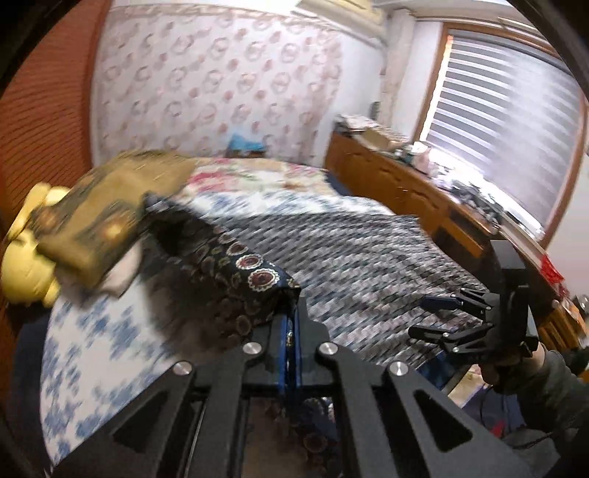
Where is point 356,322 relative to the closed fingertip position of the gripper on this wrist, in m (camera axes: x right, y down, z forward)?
(0.077, 0.059, 0.115)

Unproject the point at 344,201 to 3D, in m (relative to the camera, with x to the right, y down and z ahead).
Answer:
(0.132, -0.104, 0.550)

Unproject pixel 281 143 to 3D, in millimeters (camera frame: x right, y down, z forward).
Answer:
(-108, -1000, 2100)

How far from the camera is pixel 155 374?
0.472 feet

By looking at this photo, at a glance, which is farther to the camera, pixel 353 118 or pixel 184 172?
pixel 353 118

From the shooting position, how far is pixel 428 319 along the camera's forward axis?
0.875 feet

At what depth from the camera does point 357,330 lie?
23.6cm

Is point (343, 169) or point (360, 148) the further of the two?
point (343, 169)

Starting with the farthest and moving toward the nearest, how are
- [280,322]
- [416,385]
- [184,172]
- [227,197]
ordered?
[227,197]
[184,172]
[280,322]
[416,385]

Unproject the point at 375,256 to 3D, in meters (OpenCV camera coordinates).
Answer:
(0.139, 0.023, 0.358)

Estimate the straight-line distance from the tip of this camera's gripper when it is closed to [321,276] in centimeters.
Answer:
16.9

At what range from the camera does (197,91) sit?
4.932ft

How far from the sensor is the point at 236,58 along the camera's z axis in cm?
143.1

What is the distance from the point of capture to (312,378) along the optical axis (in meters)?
0.07

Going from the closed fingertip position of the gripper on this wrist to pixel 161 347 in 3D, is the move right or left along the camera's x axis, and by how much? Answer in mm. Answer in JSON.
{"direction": "left", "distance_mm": 122}

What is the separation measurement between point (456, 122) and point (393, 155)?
28.03 inches

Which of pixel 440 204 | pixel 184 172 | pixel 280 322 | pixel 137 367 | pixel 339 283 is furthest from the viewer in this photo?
pixel 440 204

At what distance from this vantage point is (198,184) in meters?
1.06

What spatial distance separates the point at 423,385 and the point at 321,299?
20.9cm

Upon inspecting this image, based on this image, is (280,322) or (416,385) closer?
(416,385)

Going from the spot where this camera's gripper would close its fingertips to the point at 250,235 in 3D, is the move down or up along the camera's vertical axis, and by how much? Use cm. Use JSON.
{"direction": "up", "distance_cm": 4.6}

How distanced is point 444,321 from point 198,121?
2.15 m

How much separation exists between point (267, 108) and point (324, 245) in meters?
1.99

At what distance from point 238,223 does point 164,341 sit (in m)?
0.21

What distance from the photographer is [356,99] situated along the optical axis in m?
2.03

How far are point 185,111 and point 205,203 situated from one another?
178.3 centimetres

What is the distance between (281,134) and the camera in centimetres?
203.9
